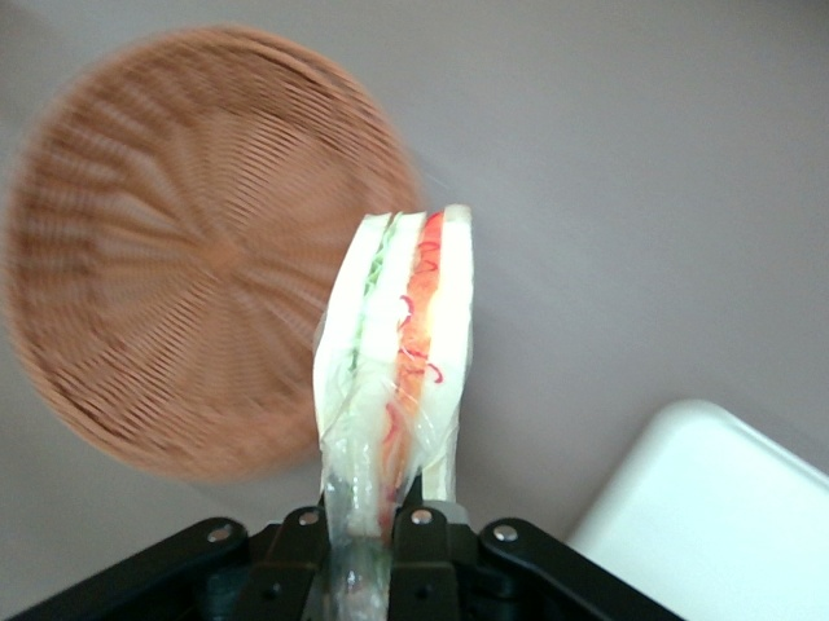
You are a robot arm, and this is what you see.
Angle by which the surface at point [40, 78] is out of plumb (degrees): 90
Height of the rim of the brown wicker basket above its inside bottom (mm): 47
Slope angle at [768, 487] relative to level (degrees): 0
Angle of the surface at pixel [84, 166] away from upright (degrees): 36
